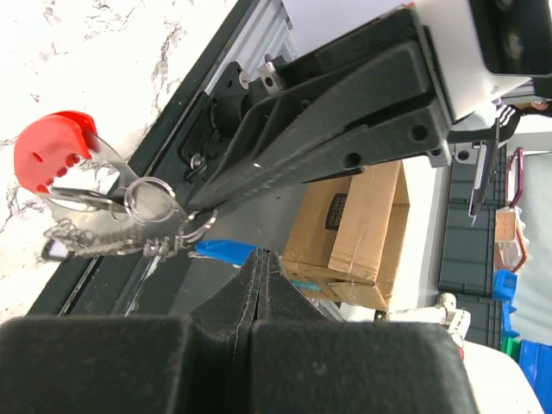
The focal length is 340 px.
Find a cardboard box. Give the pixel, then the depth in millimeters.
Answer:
(354, 233), 621 millimeters

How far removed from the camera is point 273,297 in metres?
0.09

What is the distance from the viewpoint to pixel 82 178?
0.35m

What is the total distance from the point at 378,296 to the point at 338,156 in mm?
514

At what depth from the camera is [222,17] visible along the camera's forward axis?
521mm

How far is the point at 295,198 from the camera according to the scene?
0.74 metres

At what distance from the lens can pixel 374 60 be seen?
5.59 inches

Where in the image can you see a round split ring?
[151, 200]

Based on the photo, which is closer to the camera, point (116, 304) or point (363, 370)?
point (363, 370)

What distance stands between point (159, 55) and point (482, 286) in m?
2.20

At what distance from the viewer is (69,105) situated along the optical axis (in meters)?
0.34

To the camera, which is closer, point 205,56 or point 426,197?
point 205,56

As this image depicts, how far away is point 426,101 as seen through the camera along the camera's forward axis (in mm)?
148

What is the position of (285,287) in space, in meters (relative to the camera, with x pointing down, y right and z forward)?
(0.022, 0.002, 0.096)

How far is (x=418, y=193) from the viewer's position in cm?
205.6

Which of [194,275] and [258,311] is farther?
[194,275]

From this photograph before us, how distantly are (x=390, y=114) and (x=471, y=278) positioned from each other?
2267 mm

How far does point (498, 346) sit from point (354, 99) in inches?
84.88

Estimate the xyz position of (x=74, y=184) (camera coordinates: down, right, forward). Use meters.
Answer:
(-0.028, -0.210, 0.345)
